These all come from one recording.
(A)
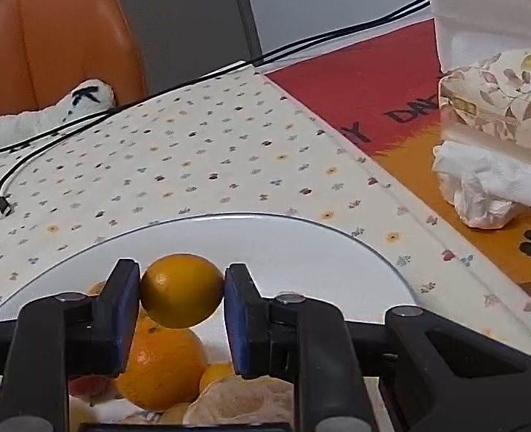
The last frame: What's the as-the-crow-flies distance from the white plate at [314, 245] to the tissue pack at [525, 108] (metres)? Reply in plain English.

0.163 m or so.

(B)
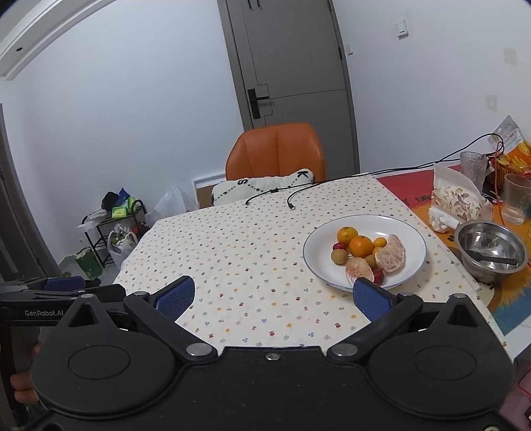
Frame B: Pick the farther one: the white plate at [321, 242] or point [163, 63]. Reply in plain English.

Point [163, 63] is more distant.

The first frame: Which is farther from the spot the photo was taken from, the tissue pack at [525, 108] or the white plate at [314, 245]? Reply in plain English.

It's the tissue pack.

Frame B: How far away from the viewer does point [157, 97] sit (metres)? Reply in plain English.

That's 1.634 m.

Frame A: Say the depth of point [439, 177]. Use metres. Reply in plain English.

Roughly 0.321 m from the viewpoint.

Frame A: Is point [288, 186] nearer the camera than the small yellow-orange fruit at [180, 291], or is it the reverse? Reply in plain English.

Closer: the small yellow-orange fruit at [180, 291]

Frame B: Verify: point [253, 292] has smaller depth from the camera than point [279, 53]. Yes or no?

Yes.

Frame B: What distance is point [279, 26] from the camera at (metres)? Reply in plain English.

Around 1.482 m.

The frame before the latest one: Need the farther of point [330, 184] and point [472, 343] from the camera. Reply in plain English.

Point [330, 184] is the more distant one.

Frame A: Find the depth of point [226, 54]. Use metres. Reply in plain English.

I'd say 1.871 m.

